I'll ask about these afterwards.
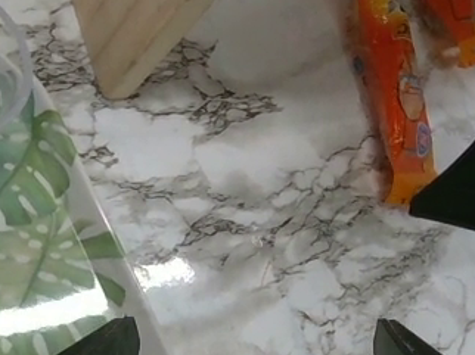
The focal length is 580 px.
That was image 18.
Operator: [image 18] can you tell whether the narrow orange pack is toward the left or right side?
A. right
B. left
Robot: A. right
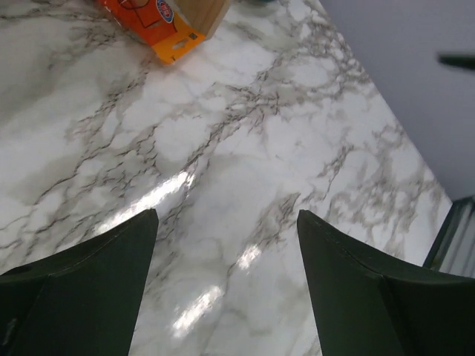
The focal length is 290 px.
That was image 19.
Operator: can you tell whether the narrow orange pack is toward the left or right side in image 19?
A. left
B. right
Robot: A. left
